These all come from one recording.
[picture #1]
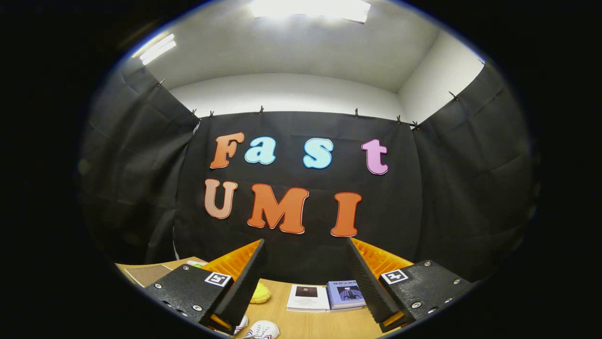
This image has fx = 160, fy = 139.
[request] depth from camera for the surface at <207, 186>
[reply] 1039 mm
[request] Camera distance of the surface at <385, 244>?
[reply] 717 mm
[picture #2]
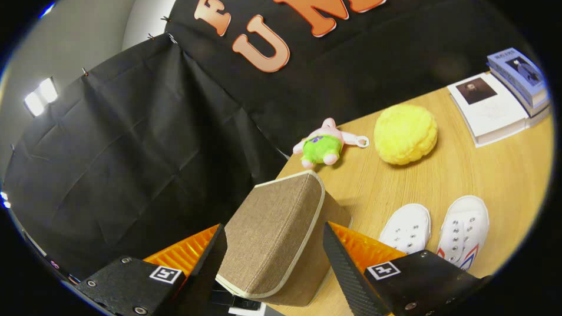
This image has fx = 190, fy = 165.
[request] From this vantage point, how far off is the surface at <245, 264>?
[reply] 240 mm
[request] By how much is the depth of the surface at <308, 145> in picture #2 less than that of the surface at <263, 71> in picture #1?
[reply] 1503 mm
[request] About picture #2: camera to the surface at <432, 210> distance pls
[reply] 256 mm
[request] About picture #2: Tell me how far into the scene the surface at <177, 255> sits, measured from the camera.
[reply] 90 mm
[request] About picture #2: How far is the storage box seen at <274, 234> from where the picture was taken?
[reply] 261 mm
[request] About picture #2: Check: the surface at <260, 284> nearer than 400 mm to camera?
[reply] Yes
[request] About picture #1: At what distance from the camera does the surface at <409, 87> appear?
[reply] 1551 mm
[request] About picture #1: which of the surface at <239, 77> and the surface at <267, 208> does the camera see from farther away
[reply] The surface at <239, 77>
